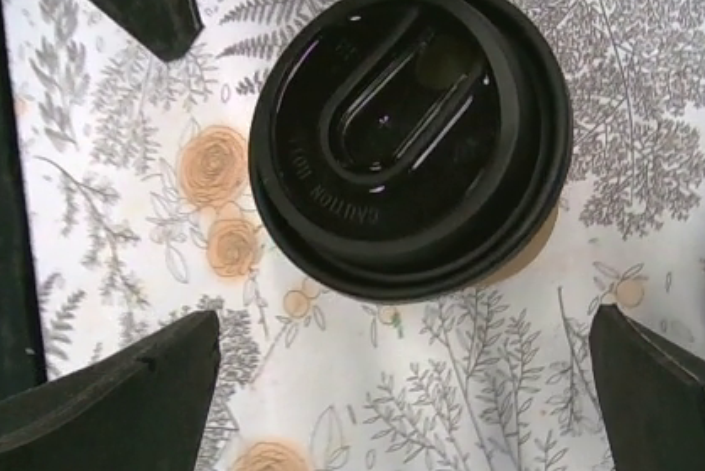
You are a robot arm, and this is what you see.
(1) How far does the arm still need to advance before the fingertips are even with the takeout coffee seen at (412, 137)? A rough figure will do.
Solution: 4 centimeters
